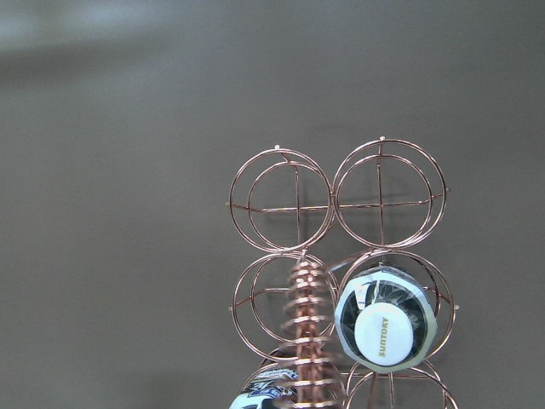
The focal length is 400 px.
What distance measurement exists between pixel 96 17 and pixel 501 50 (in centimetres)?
47.7

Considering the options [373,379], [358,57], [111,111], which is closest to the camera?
[373,379]

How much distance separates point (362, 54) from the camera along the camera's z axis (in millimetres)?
445

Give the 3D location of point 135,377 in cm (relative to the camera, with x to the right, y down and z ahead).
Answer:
(-15.4, 19.1, 44.4)

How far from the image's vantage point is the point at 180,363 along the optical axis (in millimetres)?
439

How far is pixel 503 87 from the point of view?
1.380ft

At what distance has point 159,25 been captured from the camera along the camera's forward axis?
48.1cm

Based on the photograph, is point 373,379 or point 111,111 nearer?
point 373,379

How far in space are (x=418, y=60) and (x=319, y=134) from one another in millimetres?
134

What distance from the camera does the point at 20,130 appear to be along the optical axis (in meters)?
0.492

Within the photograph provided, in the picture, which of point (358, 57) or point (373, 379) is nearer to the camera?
point (373, 379)

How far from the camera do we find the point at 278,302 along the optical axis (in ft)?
1.414

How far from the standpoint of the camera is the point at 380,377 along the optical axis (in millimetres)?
410

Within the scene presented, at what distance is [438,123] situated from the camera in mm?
426

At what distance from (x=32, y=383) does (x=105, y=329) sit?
11.0 centimetres

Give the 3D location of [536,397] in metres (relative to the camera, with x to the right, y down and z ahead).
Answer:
(0.261, 0.189, 0.389)

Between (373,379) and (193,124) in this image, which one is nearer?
(373,379)

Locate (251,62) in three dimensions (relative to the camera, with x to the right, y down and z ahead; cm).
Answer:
(-2.5, -16.8, 46.1)

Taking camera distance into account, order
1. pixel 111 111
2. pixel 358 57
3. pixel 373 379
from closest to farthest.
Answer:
pixel 373 379 → pixel 358 57 → pixel 111 111

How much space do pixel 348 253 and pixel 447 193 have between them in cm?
12.1

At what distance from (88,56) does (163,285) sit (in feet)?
0.973

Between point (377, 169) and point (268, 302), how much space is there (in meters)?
0.187

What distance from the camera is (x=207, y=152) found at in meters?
0.458
